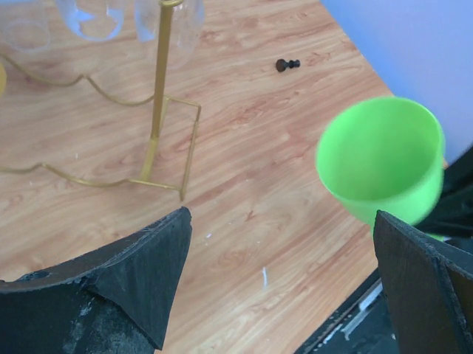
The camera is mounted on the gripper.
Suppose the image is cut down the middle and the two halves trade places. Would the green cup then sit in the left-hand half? yes
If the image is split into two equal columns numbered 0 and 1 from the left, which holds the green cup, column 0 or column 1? column 1
